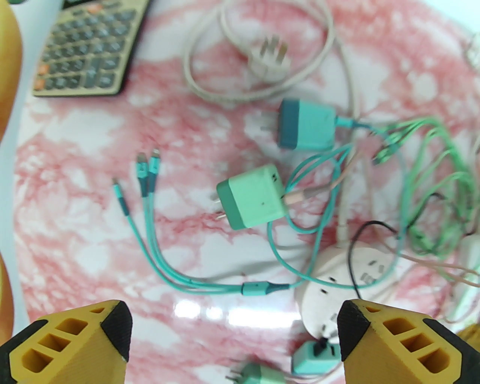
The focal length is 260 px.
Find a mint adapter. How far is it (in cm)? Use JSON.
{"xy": [253, 197], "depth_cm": 19.1}
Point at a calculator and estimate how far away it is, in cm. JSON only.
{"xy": [87, 48], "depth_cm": 19.9}
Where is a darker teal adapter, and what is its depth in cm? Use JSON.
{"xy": [306, 123], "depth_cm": 19.0}
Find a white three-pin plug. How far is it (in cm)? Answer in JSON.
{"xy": [267, 60], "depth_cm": 18.9}
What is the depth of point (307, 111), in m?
0.19
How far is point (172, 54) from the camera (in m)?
0.22
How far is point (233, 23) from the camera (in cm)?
21.3
